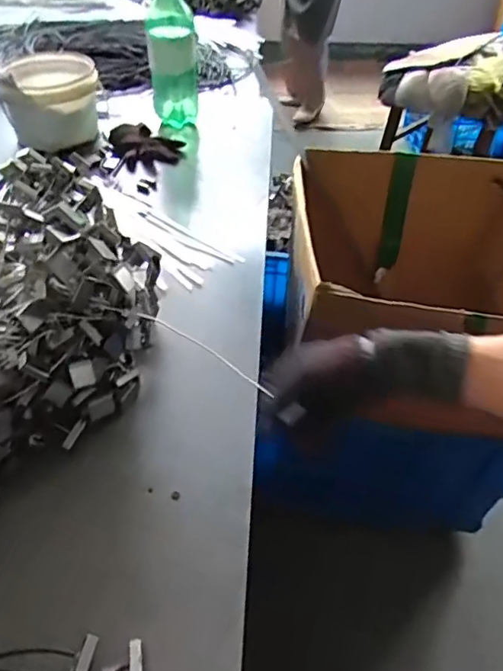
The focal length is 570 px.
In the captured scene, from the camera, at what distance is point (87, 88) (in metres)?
1.235

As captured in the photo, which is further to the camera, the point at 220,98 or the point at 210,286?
the point at 220,98

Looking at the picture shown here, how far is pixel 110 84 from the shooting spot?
1.561m

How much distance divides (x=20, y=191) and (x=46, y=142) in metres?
0.556

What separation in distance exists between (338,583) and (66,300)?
40.48 inches

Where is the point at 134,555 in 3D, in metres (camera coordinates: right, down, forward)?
(-0.127, 0.237, 0.634)

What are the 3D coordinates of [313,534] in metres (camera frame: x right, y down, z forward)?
(0.145, 0.463, 1.388)

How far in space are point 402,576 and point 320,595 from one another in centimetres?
20.0

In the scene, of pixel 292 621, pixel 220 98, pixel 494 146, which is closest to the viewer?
pixel 292 621

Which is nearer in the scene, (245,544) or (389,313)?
(245,544)

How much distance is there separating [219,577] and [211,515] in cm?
6.5

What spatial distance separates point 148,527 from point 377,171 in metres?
0.908

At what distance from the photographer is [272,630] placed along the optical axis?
131.2 cm

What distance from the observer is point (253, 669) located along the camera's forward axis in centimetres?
126.8

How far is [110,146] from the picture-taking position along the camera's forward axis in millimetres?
1252

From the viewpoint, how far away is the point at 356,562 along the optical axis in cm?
139.2

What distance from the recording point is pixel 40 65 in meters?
1.305

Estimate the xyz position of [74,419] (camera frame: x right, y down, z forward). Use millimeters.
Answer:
(-215, 101, 694)

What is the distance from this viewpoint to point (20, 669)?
20.82 inches

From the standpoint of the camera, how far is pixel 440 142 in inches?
94.01

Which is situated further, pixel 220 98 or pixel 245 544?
pixel 220 98

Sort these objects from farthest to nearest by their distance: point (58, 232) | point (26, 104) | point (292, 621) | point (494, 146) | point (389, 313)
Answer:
point (494, 146) > point (292, 621) > point (26, 104) > point (389, 313) > point (58, 232)

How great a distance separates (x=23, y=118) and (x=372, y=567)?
1.295 meters
